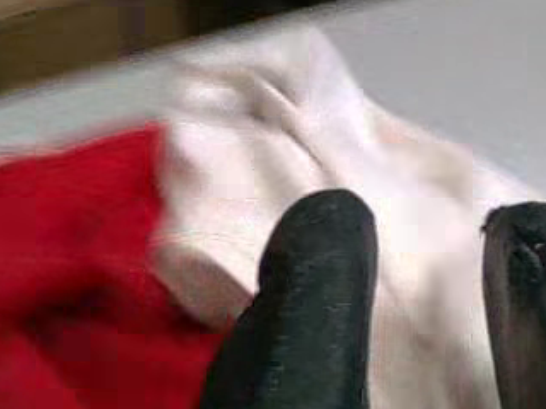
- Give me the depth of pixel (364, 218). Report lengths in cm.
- The camera is 9.2 cm from pixel (364, 218).
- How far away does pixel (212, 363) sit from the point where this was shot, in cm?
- Pixel (212, 363) sits about 6.8 cm away.
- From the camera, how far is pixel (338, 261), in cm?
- Maybe 7.8 cm.
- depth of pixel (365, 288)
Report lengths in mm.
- 77 mm or so.
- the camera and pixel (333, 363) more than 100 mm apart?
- no
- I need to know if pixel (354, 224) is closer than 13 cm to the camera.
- yes
